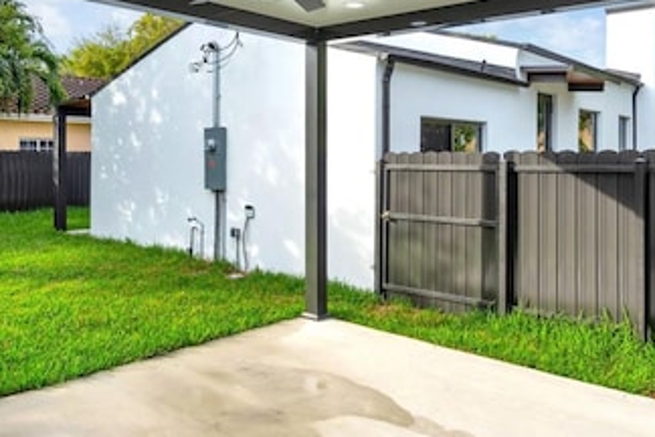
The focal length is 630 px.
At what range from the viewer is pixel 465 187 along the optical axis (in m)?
5.94

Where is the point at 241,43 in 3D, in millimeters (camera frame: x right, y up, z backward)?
(-1118, 2255, -7920)

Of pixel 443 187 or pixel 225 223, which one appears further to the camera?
pixel 225 223

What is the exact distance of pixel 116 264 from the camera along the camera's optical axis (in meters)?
7.99

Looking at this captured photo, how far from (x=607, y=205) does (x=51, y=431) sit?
4.33 metres

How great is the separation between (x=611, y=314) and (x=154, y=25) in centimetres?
2211

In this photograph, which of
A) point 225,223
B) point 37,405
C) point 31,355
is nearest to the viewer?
point 37,405

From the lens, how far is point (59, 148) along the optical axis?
11.0m

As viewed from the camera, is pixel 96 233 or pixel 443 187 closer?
pixel 443 187

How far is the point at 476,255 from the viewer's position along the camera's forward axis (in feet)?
19.4

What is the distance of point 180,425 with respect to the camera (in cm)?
340

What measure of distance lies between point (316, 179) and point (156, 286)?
2367mm

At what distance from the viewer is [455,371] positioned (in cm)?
446

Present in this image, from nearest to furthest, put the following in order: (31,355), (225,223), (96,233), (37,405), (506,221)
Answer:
(37,405), (31,355), (506,221), (225,223), (96,233)

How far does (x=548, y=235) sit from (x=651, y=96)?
27.7 ft

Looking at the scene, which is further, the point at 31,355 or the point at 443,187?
the point at 443,187

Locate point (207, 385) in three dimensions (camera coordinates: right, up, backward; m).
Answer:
(-0.77, -1.04, -4.01)

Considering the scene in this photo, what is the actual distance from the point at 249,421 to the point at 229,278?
13.1 ft

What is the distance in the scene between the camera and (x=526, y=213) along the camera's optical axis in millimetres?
5688

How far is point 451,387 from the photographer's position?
4.16 meters

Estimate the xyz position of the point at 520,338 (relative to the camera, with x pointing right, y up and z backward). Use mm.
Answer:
(1468, -915, -5174)

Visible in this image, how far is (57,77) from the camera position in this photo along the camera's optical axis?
42.6 ft

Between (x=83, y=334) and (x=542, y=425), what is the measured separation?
3321 mm
